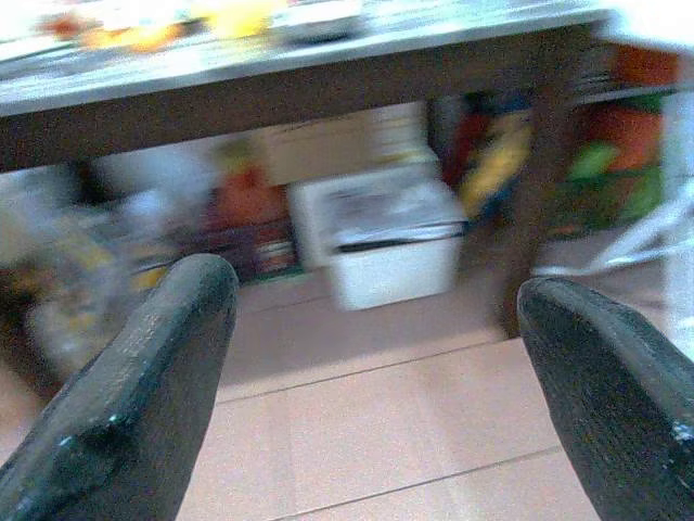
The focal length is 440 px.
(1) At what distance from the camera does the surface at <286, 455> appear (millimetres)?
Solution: 821
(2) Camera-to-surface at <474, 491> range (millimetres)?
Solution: 742
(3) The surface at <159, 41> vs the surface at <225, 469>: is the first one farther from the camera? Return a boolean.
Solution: False
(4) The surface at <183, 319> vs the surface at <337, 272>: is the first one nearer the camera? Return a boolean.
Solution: True
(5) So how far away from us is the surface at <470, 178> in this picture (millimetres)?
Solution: 1088
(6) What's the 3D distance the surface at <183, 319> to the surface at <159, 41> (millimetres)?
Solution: 667
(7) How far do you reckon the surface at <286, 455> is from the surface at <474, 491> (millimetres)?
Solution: 337
